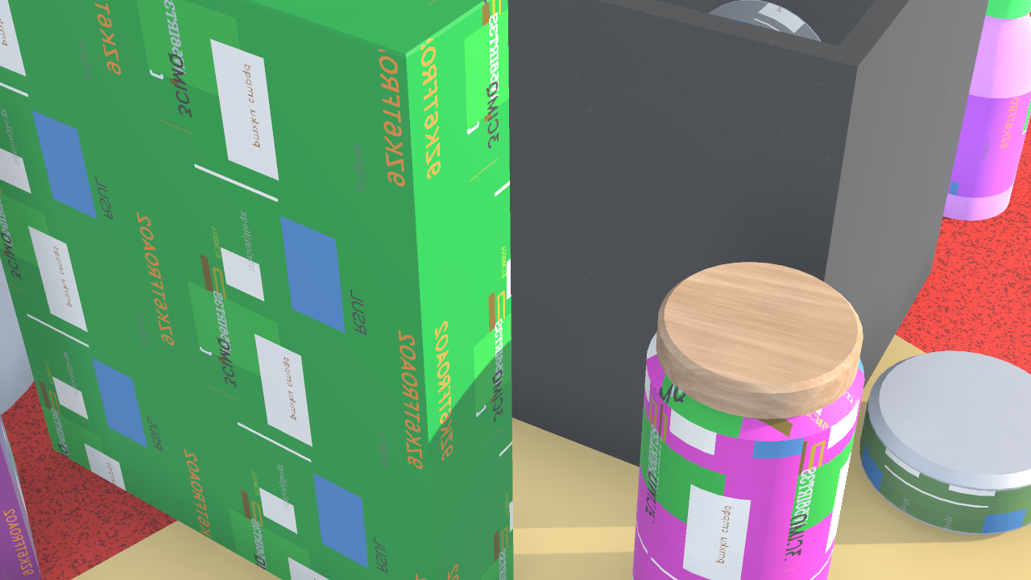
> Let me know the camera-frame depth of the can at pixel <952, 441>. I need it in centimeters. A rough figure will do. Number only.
62
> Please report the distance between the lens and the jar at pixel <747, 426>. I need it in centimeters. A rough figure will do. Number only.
48
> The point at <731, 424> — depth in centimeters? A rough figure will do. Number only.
48
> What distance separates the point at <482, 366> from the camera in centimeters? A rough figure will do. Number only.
51
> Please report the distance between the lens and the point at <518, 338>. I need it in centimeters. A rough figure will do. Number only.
65
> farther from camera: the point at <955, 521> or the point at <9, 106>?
point at <955, 521>
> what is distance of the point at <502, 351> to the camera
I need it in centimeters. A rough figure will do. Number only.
52
